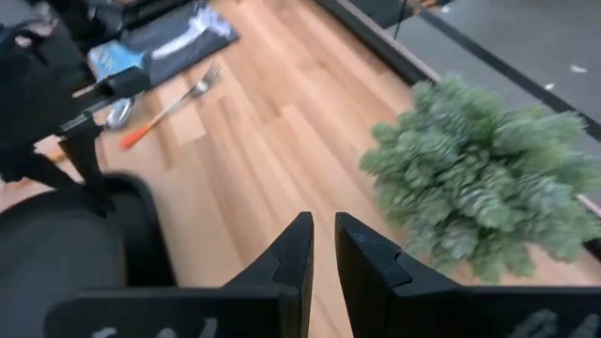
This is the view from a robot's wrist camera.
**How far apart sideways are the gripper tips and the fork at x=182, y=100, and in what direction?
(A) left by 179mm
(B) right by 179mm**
A

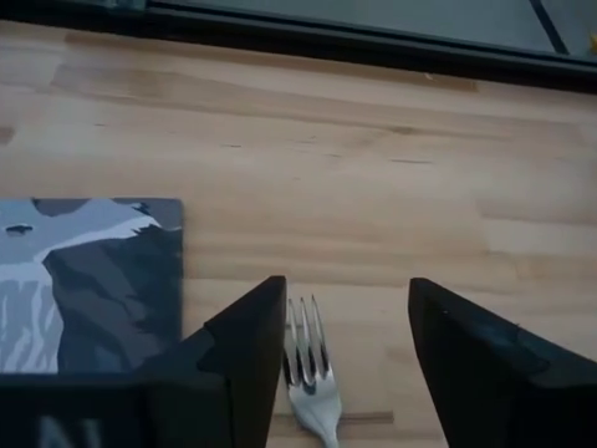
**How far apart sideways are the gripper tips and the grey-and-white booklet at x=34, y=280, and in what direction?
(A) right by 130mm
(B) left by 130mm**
B

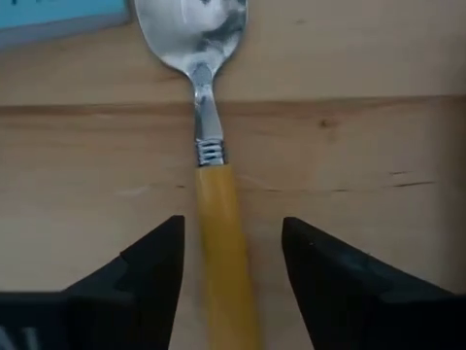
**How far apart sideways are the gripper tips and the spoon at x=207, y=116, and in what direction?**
left by 11mm

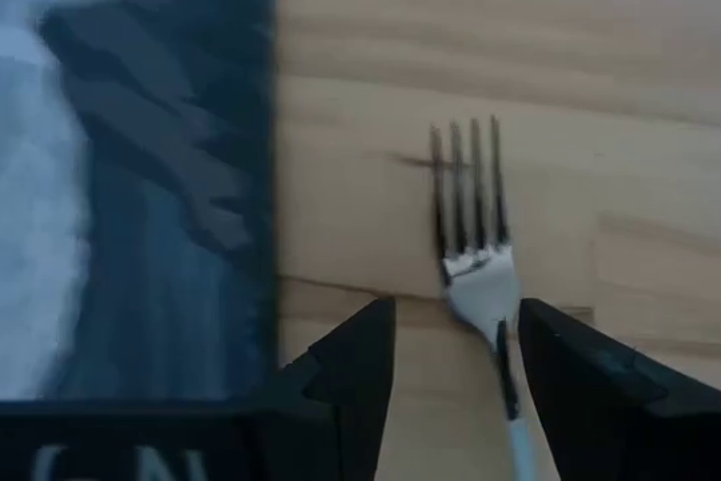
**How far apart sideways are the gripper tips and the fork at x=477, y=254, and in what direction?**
right by 4mm

